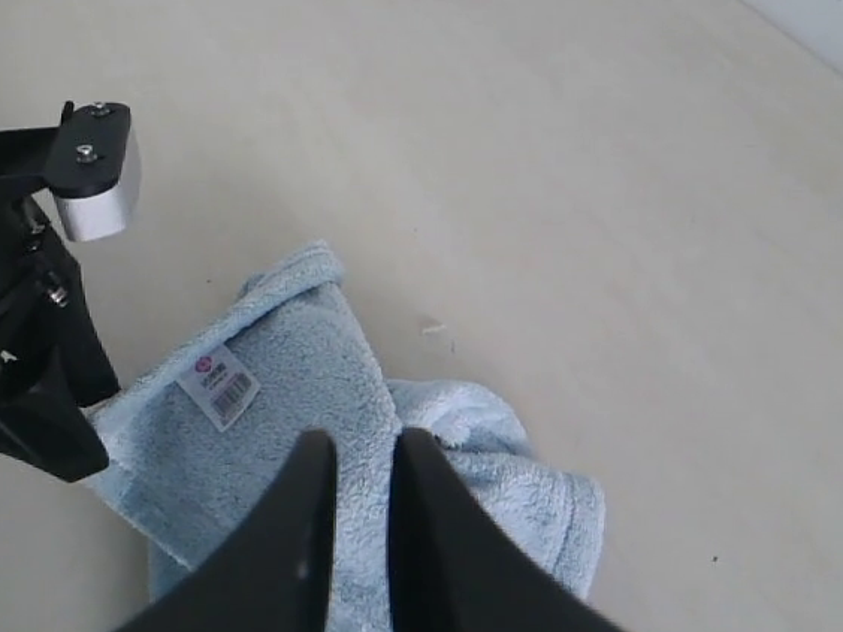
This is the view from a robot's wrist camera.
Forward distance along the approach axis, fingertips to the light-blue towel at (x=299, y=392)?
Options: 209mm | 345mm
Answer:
209mm
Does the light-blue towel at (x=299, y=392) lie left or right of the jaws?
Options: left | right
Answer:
left
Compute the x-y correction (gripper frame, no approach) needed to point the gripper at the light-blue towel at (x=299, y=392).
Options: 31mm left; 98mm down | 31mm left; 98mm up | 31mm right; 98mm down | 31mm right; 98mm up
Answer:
31mm left; 98mm down
